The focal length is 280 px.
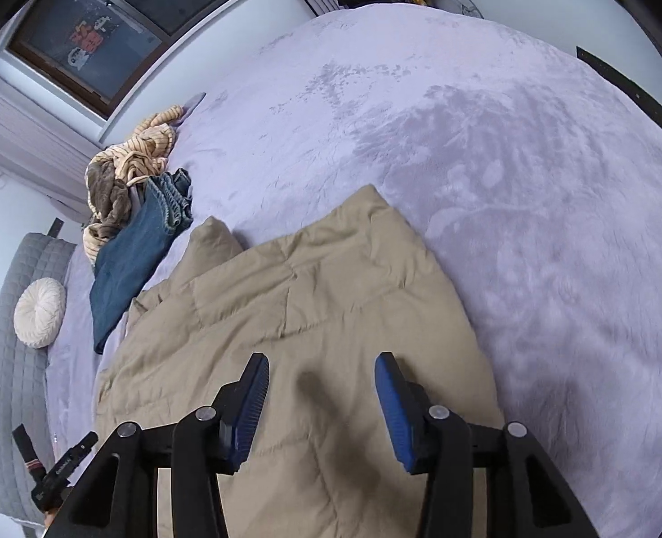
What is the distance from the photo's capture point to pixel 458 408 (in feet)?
0.342

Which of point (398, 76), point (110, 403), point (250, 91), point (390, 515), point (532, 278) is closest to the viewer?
point (390, 515)

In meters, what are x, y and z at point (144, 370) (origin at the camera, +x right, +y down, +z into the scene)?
(-0.177, 0.093, 0.205)

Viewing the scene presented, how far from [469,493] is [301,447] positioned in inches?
4.01

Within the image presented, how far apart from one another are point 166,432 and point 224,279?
0.497 feet

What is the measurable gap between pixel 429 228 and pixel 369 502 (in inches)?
7.48

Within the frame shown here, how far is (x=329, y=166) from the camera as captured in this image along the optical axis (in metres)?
0.300

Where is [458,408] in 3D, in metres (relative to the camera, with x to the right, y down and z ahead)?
(0.059, 0.062, 0.104)

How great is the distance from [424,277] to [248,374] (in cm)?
10.2

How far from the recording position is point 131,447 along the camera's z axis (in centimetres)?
5.1

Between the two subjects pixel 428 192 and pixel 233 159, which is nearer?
pixel 428 192

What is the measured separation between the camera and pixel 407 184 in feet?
0.772

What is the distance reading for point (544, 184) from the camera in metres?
0.166

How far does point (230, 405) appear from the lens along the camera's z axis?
7.7 cm

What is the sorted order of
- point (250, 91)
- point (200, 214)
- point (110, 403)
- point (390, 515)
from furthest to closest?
point (250, 91) → point (200, 214) → point (110, 403) → point (390, 515)

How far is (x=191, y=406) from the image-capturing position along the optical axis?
0.157 metres

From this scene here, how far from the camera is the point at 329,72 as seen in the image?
457 millimetres

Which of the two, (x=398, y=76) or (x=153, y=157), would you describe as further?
(x=153, y=157)

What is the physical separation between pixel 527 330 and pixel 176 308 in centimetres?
27.5

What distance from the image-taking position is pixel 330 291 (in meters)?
0.166

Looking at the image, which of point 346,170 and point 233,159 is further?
point 233,159

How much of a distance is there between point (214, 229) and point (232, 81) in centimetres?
92.8

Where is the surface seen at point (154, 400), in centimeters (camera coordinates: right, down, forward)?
(-15.0, 10.9, 18.0)
